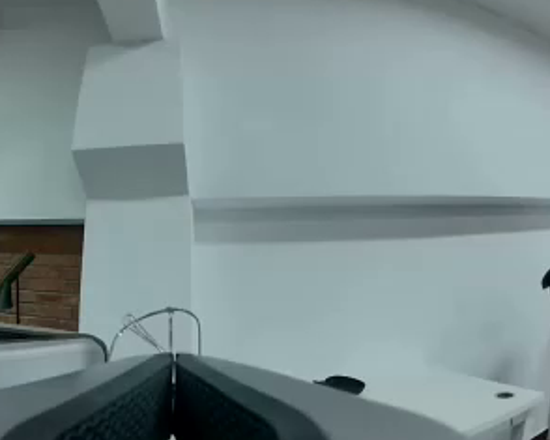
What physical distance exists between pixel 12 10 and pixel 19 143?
3.705 ft

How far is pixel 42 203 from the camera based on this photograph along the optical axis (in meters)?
0.91

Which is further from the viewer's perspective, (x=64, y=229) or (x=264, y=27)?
(x=264, y=27)

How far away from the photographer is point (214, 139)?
3.613ft

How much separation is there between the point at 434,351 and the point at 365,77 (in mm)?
1300

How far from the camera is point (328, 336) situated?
116.5 cm

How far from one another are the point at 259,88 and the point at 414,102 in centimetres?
77.5

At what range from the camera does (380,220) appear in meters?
1.34

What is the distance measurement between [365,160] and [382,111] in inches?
11.52

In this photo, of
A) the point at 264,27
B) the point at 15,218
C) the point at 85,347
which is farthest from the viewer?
the point at 264,27

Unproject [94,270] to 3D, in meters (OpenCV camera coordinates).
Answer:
(-0.634, 0.187, 0.860)

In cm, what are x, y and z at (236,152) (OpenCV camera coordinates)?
(-14.4, -26.8, 110.6)

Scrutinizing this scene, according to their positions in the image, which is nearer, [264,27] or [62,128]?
[62,128]

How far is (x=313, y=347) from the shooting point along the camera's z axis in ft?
3.74

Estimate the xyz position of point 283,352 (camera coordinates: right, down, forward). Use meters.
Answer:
(0.053, 0.533, 1.111)

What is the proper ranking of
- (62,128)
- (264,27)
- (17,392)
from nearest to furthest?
(17,392) → (62,128) → (264,27)

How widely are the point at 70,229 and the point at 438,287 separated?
172.2 centimetres

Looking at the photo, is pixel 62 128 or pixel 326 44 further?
pixel 326 44

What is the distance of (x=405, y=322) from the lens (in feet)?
4.09

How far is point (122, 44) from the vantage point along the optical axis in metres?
0.96

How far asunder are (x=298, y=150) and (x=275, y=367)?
0.88 meters

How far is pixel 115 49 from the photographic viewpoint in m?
0.95

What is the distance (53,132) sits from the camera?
3.199ft
